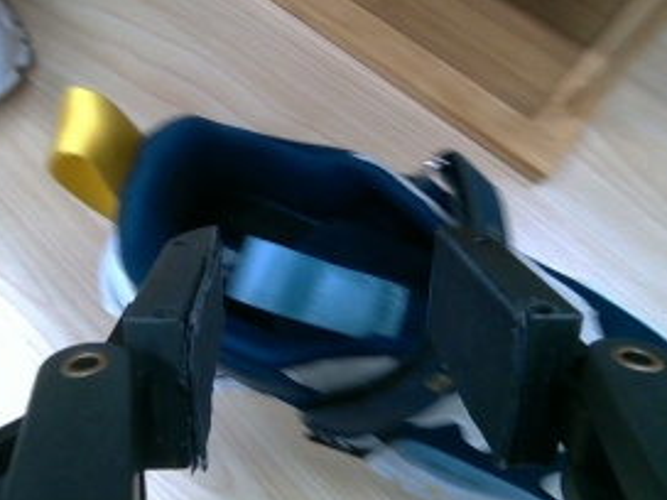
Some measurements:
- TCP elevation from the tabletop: 11.5 cm
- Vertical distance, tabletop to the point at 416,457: 4.3 cm
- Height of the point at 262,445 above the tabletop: 0.0 cm
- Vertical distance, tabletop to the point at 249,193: 6.3 cm
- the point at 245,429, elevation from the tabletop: 0.0 cm
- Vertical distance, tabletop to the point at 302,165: 7.8 cm
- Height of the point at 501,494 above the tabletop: 3.8 cm
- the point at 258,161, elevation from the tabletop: 7.8 cm
